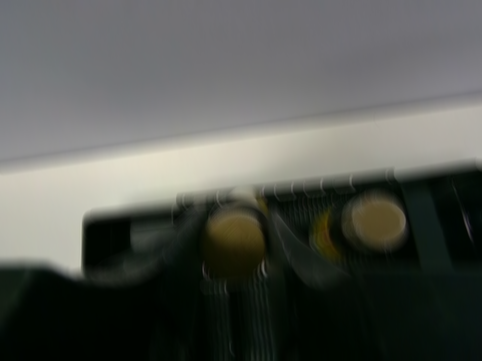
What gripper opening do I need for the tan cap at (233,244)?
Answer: About 2.5 centimetres
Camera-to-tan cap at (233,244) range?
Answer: About 11.3 centimetres
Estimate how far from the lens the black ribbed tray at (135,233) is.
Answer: About 32.3 centimetres
